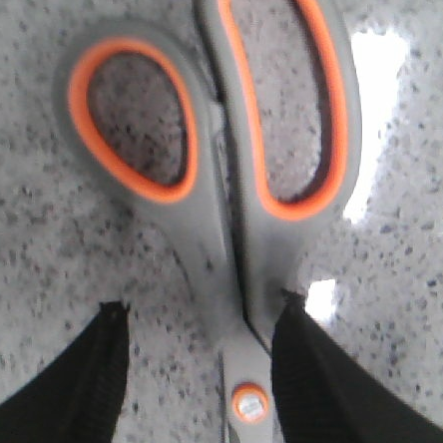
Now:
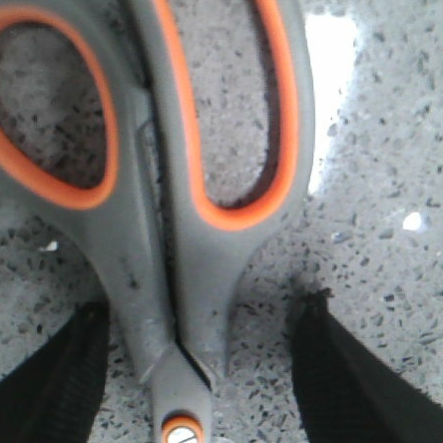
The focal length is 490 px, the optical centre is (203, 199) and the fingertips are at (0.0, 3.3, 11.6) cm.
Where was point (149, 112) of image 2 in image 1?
[221, 122]
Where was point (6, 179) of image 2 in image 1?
[105, 178]
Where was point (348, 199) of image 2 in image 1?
[392, 194]
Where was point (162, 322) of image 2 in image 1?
[231, 301]
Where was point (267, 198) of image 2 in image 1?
[321, 193]
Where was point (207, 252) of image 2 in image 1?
[270, 240]
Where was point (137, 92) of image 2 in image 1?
[211, 105]
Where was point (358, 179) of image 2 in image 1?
[401, 176]
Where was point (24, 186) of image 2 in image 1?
[119, 184]
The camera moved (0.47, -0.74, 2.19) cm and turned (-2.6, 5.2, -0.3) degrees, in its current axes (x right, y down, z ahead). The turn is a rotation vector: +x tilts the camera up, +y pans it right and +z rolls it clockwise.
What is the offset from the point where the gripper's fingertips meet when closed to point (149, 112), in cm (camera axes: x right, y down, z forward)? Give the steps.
Match in image 1: (221, 122)
Lens distortion: small
Without the rotation = (221, 122) rotated by (2.6, -5.2, 0.3) degrees = (177, 99)
Disparity in x = 177 - 149 = 28 px
Pixels from centre = 177 - 203 = -26 px
Depth = (focal length · move right - pixels from centre · move ahead) / disparity = (490 · 0.47 - (-26) · 2.19) / 28 = (230.3 - (-56.94)) / 28 = 287.24 / 28 = 10.3 cm
Right of the camera = (x - centre x) · depth / focal length = (149 - 203) · 10.3 / 490 = -1.1 cm
Down from the camera = (y - centre y) · depth / focal length = (112 - 199) · 10.3 / 490 = -1.8 cm
Offset = (right, down, depth) - fingertips = (-1.1, -1.8, 10.3) - (0.0, 3.3, 11.6) = (-1.1, -5.1, -1.3) cm
If I closed now, would that point be between the fingertips? no
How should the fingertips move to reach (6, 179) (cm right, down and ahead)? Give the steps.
Match in image 1: (105, 178)
Lens distortion: small
Without the rotation = (105, 178) rotated by (2.6, -5.2, 0.3) degrees = (58, 154)
Disparity in x = 58 - 6 = 52 px
Pixels from centre = 58 - 203 = -145 px
Depth = (focal length · move right - pixels from centre · move ahead) / disparity = (490 · 0.47 - (-145) · 2.19) / 52 = (230.3 - (-317.55)) / 52 = 547.85 / 52 = 10.5 cm
Right of the camera = (x - centre x) · depth / focal length = (6 - 203) · 10.5 / 490 = -4.2 cm
Down from the camera = (y - centre y) · depth / focal length = (179 - 199) · 10.5 / 490 = -0.4 cm
Offset = (right, down, depth) - fingertips = (-4.2, -0.4, 10.5) - (0.0, 3.3, 11.6) = (-4.2, -3.7, -1.1) cm
If I closed now, would that point be between the fingertips? no
